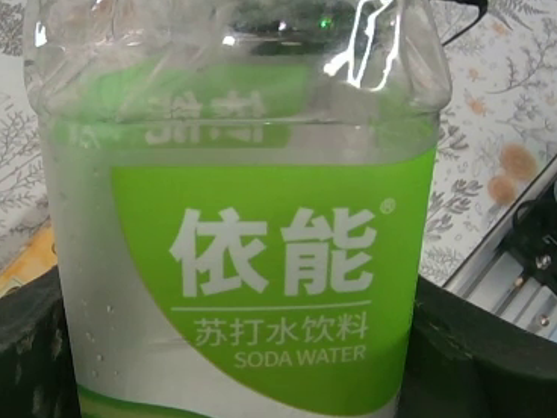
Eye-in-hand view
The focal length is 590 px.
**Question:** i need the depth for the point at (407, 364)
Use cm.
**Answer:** 9.3 cm

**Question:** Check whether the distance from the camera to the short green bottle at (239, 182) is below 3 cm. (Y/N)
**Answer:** N

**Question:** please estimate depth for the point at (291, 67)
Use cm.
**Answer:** 6.9 cm

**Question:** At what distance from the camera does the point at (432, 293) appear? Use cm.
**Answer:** 10.4 cm

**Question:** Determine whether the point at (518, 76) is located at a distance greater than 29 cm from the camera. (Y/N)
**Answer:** Y

